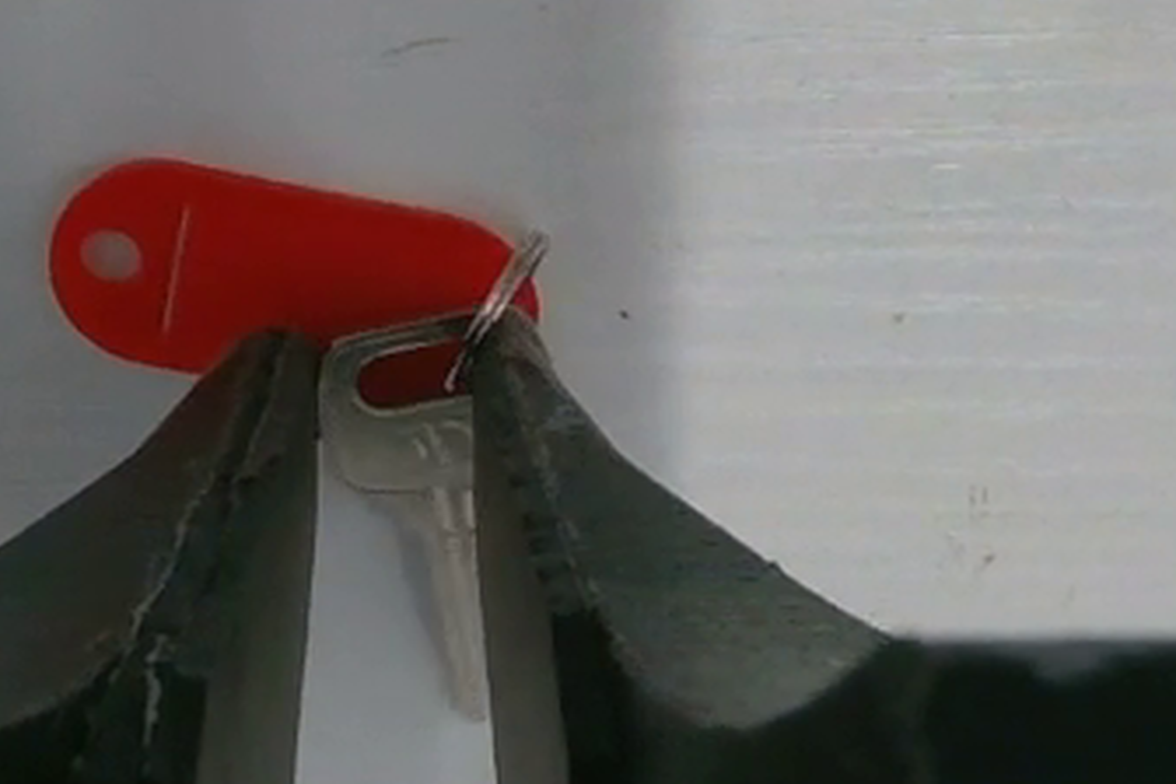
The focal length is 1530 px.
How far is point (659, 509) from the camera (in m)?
0.097
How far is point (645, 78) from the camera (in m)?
0.148
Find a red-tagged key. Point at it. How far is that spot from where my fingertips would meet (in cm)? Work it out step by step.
Where the fingertips would meet: pixel (392, 363), depth ≈ 14.9 cm
Red-tagged key: pixel (208, 253), depth ≈ 15.2 cm
Forward = object depth - fingertip depth = 15.2 - 14.9 = 0.3 cm
Right of the fingertips ≈ -1.8 cm
Down from the fingertips ≈ -1.1 cm
Total distance = √(forward² + right² + down²) = √(0.3² + (-1.8)² + (-1.1)²) = 2.1 cm
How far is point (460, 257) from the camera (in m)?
0.152
